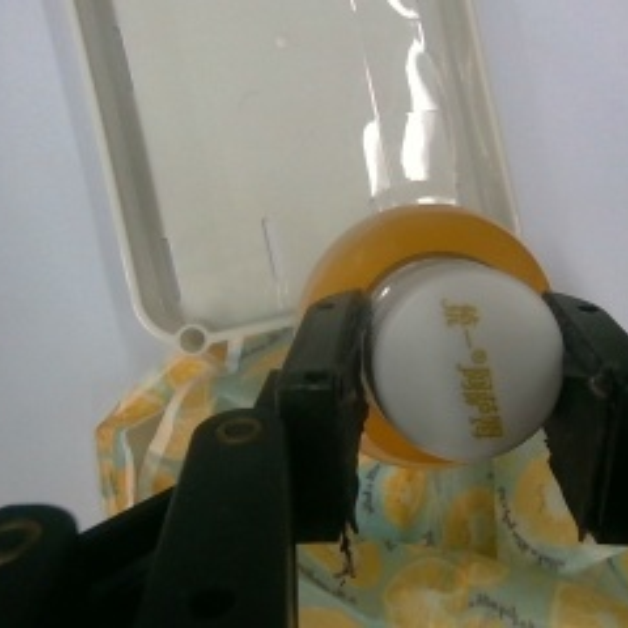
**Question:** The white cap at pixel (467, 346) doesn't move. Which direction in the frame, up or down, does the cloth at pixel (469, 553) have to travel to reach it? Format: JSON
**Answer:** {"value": "up"}

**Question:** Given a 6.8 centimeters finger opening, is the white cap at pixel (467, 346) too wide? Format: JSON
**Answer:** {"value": false}

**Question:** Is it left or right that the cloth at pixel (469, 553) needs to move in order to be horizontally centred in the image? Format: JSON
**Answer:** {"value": "left"}

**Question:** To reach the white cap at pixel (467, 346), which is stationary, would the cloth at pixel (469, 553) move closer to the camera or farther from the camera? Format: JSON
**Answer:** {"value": "closer"}

